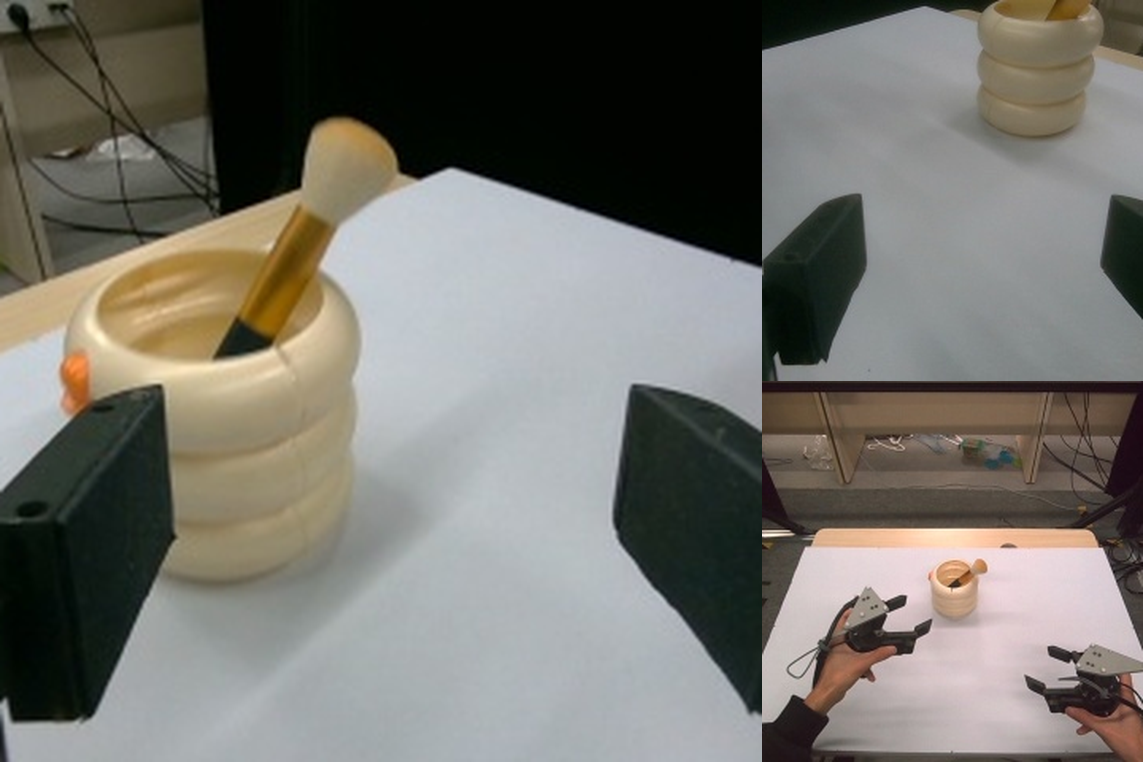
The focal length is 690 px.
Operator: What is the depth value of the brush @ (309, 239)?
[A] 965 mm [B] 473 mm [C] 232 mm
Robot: [C] 232 mm
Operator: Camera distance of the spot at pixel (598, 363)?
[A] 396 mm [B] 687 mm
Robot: [A] 396 mm
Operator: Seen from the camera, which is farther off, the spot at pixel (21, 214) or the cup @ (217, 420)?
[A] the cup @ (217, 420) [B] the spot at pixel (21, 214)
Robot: [B] the spot at pixel (21, 214)
